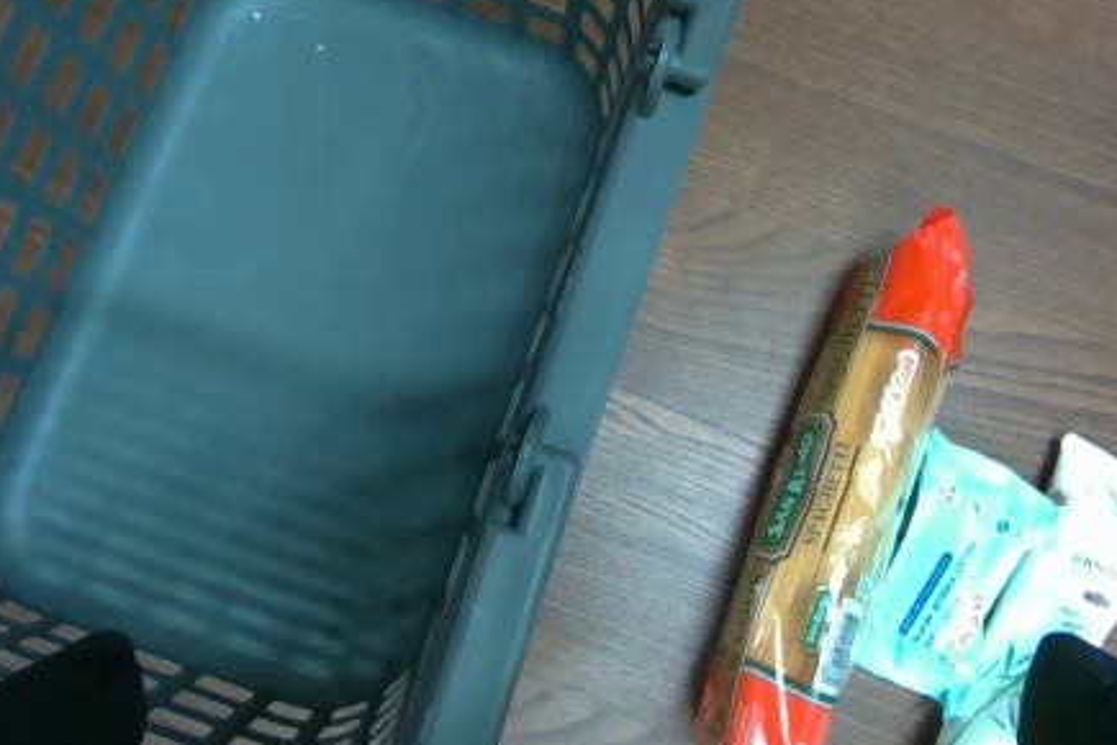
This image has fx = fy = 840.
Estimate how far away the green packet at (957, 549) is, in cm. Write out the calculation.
Real size: about 12.6 cm
Edge pixels: (891, 682), (1000, 464)
Size in pixels = sqrt((1000 - 891)^2 + (682 - 464)^2) = 244 px
Distance = focal length * real size / size in pixels = 840 * 12.6 / 244 = 43.4 cm
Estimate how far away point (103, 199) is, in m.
0.42
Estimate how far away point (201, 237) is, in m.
0.44
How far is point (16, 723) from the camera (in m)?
0.07
